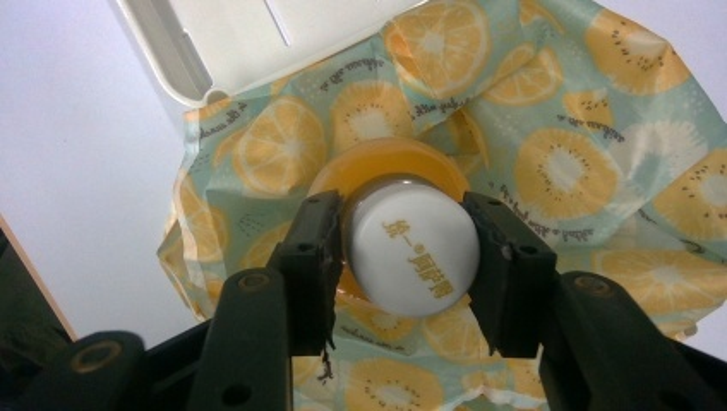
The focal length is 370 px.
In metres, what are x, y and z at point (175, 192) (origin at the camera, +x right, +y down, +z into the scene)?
(-0.091, -0.007, 0.181)

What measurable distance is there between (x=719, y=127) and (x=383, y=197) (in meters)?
0.169

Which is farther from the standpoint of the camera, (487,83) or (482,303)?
(487,83)

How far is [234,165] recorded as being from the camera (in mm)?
160

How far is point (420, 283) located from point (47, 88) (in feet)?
0.893

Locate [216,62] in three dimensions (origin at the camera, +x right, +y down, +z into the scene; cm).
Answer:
(-8.9, -8.9, 22.9)

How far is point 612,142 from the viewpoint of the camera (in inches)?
6.86

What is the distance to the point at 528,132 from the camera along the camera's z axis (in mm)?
189

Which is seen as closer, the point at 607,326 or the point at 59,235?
the point at 607,326

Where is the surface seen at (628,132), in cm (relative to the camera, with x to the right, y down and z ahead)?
(12.3, -3.4, 17.0)

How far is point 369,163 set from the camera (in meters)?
0.122

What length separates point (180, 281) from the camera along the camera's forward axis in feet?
0.667

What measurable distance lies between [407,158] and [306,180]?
0.055m

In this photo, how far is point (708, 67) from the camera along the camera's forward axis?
249mm

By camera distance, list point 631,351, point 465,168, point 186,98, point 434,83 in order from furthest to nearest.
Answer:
1. point 465,168
2. point 186,98
3. point 434,83
4. point 631,351

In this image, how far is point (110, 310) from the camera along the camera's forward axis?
0.247 meters

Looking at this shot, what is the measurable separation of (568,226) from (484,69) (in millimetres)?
87

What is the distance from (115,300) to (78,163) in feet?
0.305

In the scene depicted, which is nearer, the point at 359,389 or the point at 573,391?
the point at 573,391

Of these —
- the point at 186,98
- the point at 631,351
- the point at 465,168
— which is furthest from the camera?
the point at 465,168

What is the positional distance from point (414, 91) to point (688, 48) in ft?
0.698

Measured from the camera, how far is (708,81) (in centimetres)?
25.0

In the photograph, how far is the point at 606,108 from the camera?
0.178m
